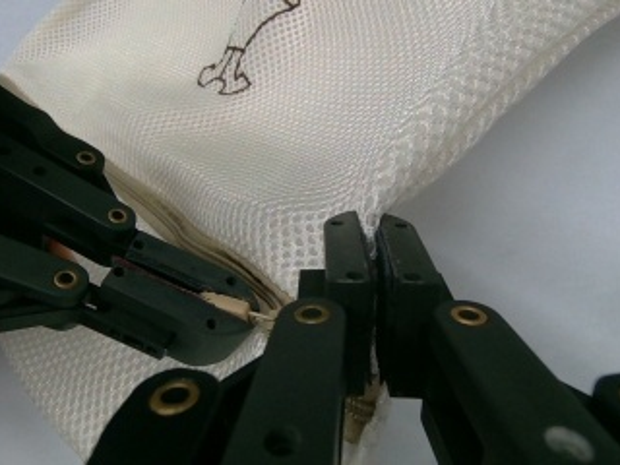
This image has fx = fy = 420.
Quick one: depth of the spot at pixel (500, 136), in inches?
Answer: Around 7.1 inches
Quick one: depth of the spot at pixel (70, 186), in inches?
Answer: Around 5.8 inches
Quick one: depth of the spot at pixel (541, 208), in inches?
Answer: Around 6.3 inches
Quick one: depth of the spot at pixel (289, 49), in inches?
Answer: Around 9.9 inches
